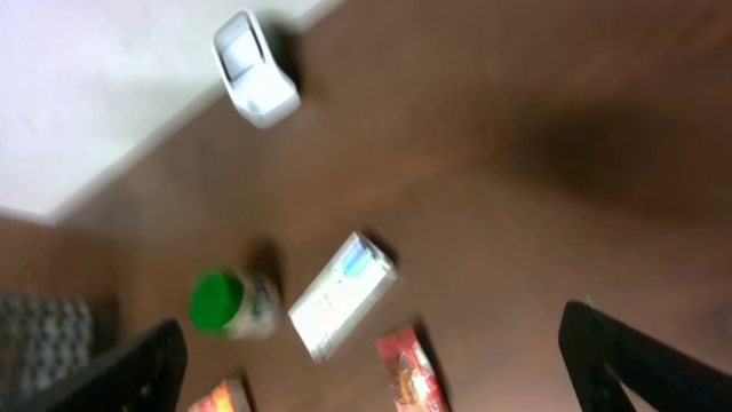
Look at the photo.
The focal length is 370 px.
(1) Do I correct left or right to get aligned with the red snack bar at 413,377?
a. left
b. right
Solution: b.
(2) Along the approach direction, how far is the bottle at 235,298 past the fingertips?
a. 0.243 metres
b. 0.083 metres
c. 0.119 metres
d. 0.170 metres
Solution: a.
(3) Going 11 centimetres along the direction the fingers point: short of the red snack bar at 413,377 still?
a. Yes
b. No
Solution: a.
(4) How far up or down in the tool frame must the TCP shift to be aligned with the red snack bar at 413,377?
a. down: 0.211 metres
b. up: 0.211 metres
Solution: a.
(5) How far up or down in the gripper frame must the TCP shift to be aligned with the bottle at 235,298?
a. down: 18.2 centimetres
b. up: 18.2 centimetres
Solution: a.
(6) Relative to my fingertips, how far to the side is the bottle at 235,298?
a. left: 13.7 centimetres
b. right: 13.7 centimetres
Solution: a.
